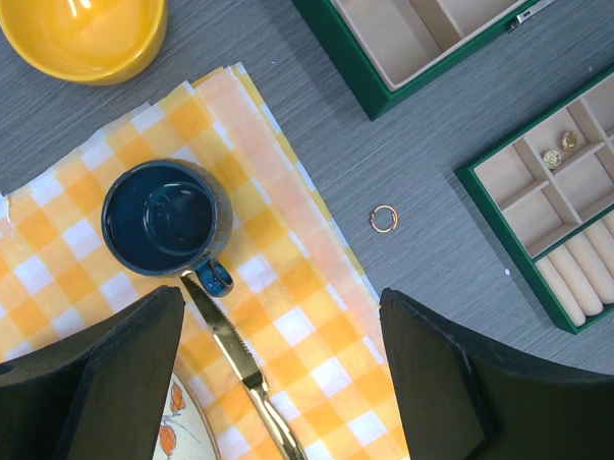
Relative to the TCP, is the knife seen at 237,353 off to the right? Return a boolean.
False

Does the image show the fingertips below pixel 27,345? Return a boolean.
False.

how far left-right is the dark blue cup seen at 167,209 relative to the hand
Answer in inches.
3.6 inches to the left.

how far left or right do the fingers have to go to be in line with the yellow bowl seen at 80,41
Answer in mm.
151 millimeters to the left.

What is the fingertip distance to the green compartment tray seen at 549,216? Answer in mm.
267 millimeters.

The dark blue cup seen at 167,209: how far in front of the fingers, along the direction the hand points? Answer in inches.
5.7 inches.

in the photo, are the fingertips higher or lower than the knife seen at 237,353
Higher.

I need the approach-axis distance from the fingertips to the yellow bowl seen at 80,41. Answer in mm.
227 millimeters.

